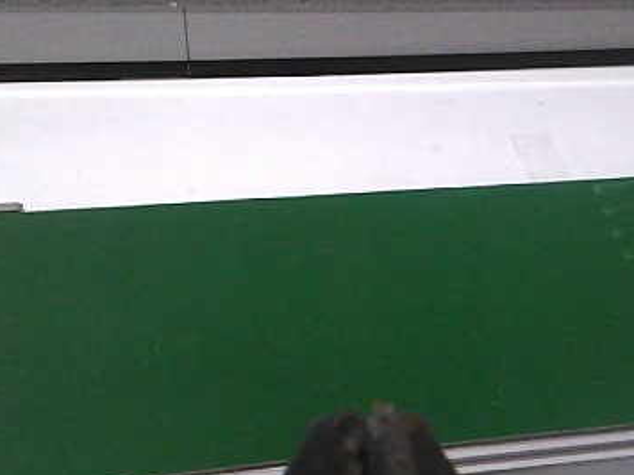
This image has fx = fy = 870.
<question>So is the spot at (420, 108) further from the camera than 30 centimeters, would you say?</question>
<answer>Yes</answer>
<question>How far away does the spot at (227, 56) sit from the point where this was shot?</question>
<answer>Approx. 61.3 centimeters</answer>
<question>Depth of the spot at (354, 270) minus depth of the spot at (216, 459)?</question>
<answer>Approx. 7.2 centimeters</answer>
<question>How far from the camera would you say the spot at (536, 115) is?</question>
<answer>Approx. 60.2 centimeters</answer>
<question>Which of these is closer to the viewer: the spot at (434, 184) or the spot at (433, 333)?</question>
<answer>The spot at (433, 333)</answer>
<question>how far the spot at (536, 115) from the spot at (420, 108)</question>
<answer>Approx. 8.0 centimeters</answer>
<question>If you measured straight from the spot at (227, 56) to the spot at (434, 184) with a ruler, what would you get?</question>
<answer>Approx. 17.6 centimeters</answer>
